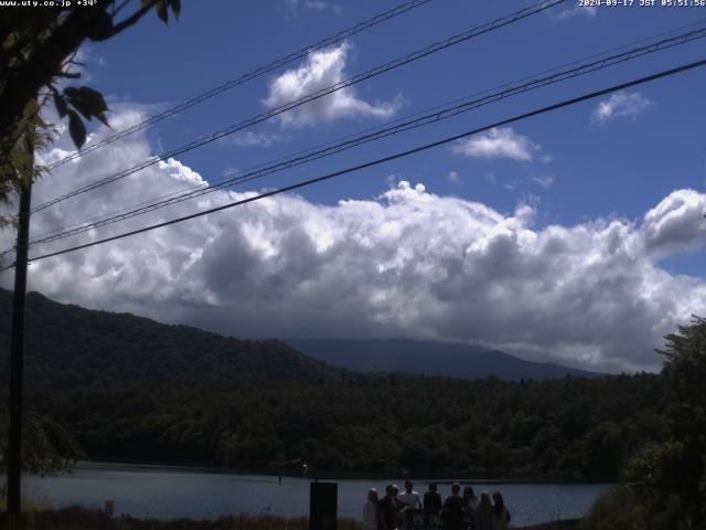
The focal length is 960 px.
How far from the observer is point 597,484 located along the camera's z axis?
2537 inches

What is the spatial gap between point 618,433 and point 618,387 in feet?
56.6

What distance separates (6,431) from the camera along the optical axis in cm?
2177

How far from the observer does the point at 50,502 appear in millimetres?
24984

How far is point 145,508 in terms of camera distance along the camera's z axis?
131 ft

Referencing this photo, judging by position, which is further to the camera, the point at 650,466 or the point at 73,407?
the point at 73,407

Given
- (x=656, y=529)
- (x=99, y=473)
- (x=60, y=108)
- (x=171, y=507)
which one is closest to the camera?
(x=60, y=108)

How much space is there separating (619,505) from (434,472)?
55.0 meters

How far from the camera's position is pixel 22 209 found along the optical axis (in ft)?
66.2

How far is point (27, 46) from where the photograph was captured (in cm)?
478

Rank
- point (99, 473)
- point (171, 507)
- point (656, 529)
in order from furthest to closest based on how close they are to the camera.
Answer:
point (99, 473) → point (171, 507) → point (656, 529)

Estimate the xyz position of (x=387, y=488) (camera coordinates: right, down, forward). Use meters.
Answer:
(0.59, 3.80, 16.34)

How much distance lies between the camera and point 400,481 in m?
61.9

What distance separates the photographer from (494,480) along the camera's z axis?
6919 centimetres

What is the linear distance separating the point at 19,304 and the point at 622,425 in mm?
48195

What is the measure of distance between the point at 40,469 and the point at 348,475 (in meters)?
52.7

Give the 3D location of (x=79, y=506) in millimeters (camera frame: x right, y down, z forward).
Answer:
(-7491, 6613, 26359)

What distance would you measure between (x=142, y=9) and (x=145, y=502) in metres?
41.9

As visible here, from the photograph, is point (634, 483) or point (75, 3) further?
point (634, 483)

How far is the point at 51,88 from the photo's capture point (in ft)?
13.8

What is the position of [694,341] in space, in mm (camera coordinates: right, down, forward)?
(7757, 1742, 21828)

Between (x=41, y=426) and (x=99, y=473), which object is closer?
(x=41, y=426)

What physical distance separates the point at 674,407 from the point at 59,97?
64.9ft
